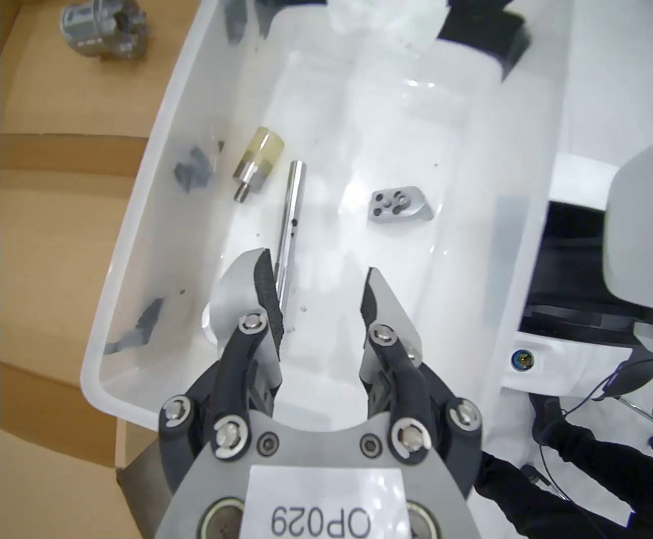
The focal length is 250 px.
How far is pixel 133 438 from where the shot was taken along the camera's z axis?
14.8cm

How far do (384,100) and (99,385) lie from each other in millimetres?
279

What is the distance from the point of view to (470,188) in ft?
0.654

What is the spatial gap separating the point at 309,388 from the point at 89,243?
237mm

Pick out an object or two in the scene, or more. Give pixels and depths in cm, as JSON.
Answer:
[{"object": "white plastic tray", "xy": [132, 264], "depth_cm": 11.9}]

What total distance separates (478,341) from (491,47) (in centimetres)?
19.8

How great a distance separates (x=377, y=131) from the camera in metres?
0.205

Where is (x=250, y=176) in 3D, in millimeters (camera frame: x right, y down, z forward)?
(-51, -75, 184)

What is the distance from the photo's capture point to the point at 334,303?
0.201m

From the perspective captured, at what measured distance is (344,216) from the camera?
20.2 cm

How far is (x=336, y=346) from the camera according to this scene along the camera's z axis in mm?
200

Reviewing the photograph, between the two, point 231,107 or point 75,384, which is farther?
point 75,384

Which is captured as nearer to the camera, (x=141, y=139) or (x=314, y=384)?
(x=141, y=139)

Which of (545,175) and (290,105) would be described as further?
(290,105)

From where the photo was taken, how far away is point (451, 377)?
14.0cm

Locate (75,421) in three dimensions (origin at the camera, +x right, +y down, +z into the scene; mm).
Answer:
(-189, 114, 174)

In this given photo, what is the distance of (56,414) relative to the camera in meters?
0.176

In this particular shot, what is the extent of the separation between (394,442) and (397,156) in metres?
0.209
